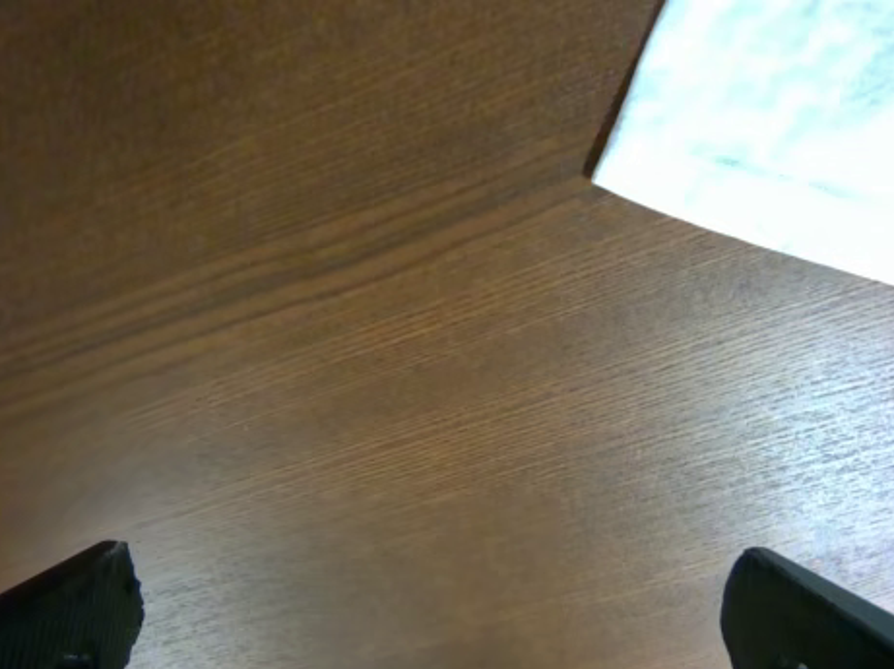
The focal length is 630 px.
If the gripper moves 8 cm in the direction it points, is it still short of the white cloth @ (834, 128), or not?
Answer:
yes
How far must I translate sideways so my jaws align with the white cloth? Give it in cm.
Answer:
14.7 cm right
